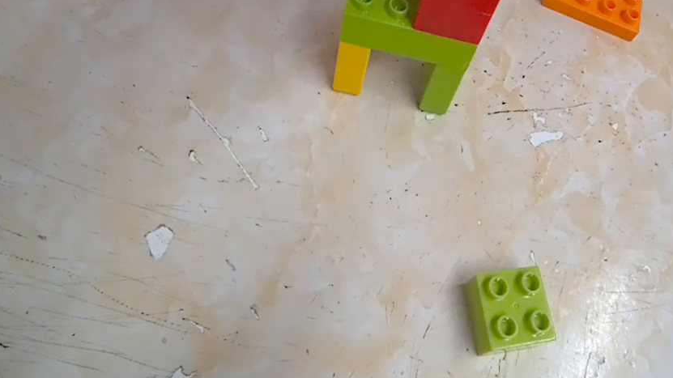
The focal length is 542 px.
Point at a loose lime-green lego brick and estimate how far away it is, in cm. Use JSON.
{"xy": [509, 310], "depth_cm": 24.1}
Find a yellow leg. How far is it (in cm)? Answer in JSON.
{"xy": [351, 67], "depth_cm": 27.6}
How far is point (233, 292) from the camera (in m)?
0.239
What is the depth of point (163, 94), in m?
0.272
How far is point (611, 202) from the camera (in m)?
0.298
